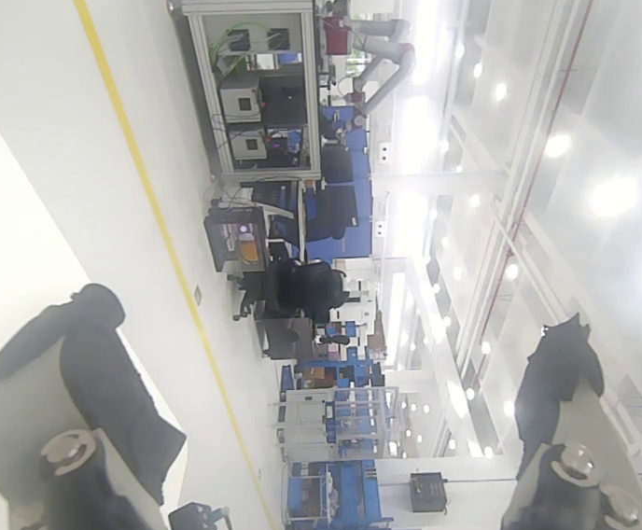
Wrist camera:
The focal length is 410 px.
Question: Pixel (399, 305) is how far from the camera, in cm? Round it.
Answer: 634cm

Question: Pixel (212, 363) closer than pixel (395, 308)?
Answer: Yep

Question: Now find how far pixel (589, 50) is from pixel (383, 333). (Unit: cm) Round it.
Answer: 428cm

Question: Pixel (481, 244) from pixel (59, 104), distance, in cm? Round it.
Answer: 575cm

